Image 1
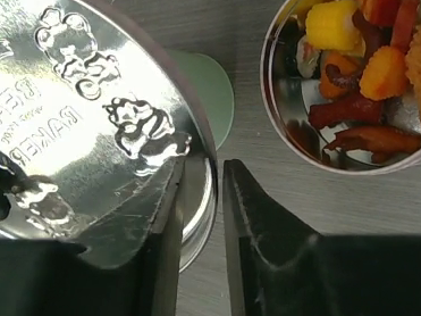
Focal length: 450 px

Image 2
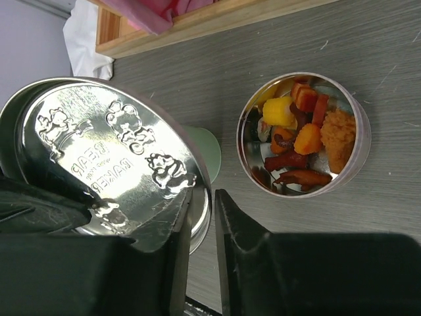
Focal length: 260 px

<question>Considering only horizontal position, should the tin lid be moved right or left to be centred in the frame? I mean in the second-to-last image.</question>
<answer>Right</answer>
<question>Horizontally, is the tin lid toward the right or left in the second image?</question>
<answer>Left</answer>
